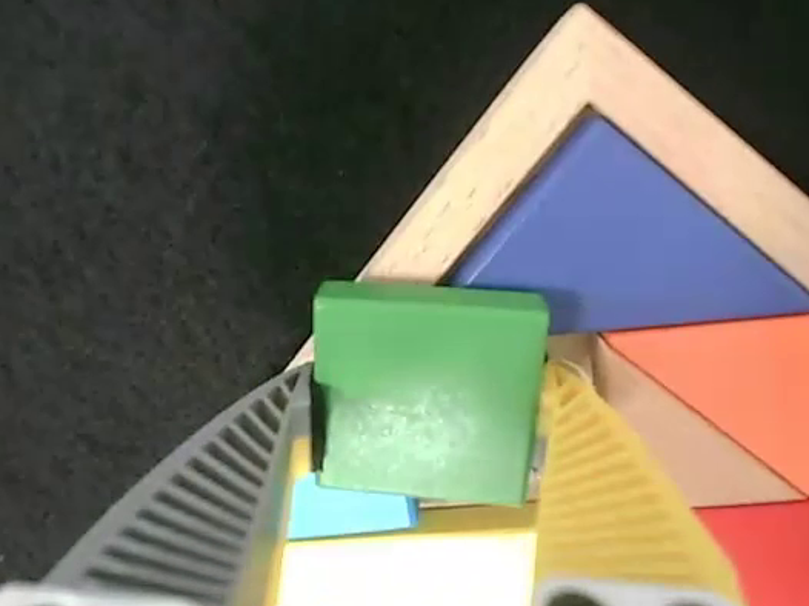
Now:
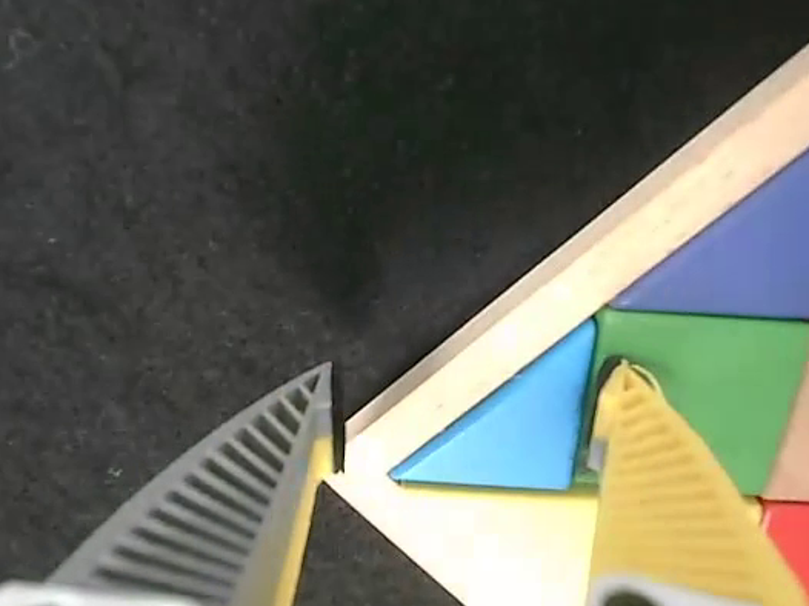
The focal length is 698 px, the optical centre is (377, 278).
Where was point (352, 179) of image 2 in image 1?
[127, 253]
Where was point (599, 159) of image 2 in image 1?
[350, 199]
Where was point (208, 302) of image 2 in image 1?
[28, 387]
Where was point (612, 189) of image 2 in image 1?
[374, 226]
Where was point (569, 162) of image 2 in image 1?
[323, 207]
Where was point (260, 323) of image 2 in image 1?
[80, 401]
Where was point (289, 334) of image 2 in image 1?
[110, 408]
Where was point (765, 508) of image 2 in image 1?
hidden
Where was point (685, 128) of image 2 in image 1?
[425, 157]
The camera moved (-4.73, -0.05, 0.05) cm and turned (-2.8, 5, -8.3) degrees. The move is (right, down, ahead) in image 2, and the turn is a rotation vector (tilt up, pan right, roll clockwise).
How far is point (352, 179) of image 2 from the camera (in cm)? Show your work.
Match in image 1: (127, 253)
Lens distortion: small
Corrected for the turn = (127, 253) rotated by (2.8, -5, 8.3) degrees = (64, 175)
Parallax in x = 64 - 352 = -288 px
Pixels from centre = 64 - 377 = -313 px
Depth = (focal length * move right - pixels from centre * move ahead) / parallax = (698 * (-4.73) - (-313) * 0.05) / (-288) = (-3301.54 - (-15.65)) / (-288) = -3285.89 / (-288) = 11.4 cm
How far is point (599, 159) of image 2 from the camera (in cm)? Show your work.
Match in image 1: (350, 199)
Lens distortion: small
Corrected for the turn = (350, 199) rotated by (2.8, -5, 8.3) degrees = (303, 156)
Parallax in x = 303 - 599 = -296 px
Pixels from centre = 303 - 377 = -74 px
Depth = (focal length * move right - pixels from centre * move ahead) / parallax = (698 * (-4.73) - (-74) * 0.05) / (-296) = (-3301.54 - (-3.7)) / (-296) = -3297.84 / (-296) = 11.1 cm
